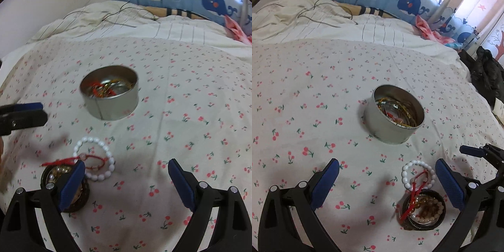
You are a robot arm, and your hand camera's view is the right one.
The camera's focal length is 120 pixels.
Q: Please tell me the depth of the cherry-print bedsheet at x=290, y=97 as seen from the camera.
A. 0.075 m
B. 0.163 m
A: B.
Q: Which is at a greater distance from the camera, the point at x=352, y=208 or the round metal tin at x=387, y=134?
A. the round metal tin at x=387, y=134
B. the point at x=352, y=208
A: A.
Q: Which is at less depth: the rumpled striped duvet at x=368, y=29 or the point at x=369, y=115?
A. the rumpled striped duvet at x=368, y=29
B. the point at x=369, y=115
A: B.
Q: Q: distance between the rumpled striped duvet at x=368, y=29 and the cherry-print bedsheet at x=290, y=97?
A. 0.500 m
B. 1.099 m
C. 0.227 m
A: A.
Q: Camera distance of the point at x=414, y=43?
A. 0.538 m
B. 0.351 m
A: A.
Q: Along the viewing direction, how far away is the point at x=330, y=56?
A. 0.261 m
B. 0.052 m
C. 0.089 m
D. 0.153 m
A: A.
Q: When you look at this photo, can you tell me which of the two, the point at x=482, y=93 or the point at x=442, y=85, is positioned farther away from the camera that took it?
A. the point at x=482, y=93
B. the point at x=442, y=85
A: A.
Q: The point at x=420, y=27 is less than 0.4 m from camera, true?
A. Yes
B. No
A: B.
